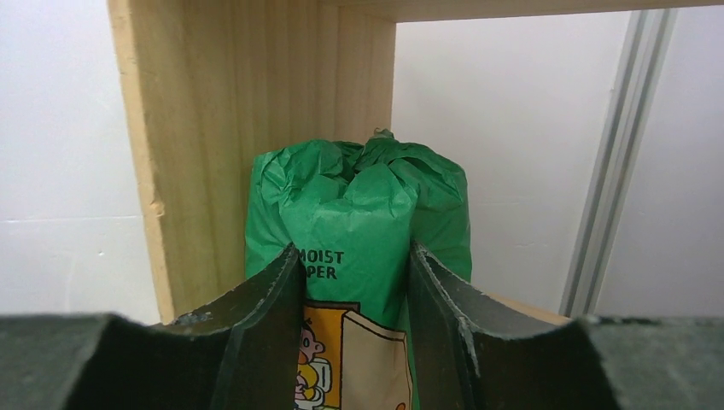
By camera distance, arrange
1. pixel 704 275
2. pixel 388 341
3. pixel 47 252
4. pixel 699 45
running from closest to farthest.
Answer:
pixel 388 341 → pixel 47 252 → pixel 699 45 → pixel 704 275

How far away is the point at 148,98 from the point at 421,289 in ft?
0.401

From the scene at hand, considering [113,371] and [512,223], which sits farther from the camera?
[512,223]

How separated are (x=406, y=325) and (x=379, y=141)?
0.091 meters

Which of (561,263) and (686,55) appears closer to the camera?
(686,55)

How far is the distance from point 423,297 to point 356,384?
6.4 cm

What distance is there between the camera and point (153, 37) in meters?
0.135

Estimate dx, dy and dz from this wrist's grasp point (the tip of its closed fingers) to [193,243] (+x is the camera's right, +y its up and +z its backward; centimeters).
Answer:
(-7.5, 0.0, -1.9)

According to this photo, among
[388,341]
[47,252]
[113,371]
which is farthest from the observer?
[47,252]

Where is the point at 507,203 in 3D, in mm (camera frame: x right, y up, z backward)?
(188, 3, -469)

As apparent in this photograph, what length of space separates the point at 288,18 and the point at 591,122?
0.411 m

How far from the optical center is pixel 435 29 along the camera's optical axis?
39.8 centimetres

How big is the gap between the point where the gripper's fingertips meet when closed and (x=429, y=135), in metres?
0.312

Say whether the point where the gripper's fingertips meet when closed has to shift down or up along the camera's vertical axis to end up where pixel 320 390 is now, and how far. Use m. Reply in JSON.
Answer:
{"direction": "down", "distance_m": 0.053}

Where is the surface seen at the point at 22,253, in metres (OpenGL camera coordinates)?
(-0.334, -0.046, -0.362)

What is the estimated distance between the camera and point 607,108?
0.444 metres

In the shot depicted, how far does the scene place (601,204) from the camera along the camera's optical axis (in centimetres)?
47.0

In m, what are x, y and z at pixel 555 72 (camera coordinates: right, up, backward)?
(0.226, 0.156, -0.424)

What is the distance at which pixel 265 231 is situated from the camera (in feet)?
0.509

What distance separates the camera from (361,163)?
16.8 centimetres

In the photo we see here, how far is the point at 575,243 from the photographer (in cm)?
49.9

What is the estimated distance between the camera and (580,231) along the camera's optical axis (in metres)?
0.491

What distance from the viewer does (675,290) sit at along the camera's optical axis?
1.667ft

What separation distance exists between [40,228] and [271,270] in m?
0.381

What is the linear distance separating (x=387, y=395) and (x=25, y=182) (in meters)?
0.394

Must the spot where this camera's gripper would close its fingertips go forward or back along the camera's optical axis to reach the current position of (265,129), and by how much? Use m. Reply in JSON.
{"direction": "forward", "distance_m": 0.041}
